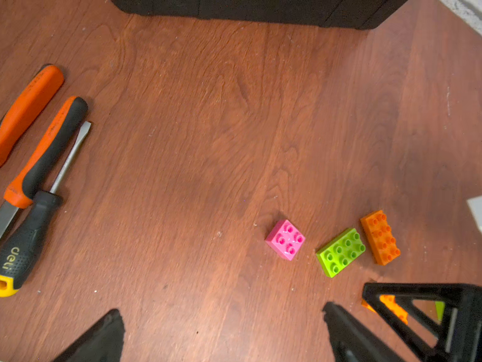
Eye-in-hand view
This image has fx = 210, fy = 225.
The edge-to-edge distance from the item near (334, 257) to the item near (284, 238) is 3 cm.
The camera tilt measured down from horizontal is 68°.
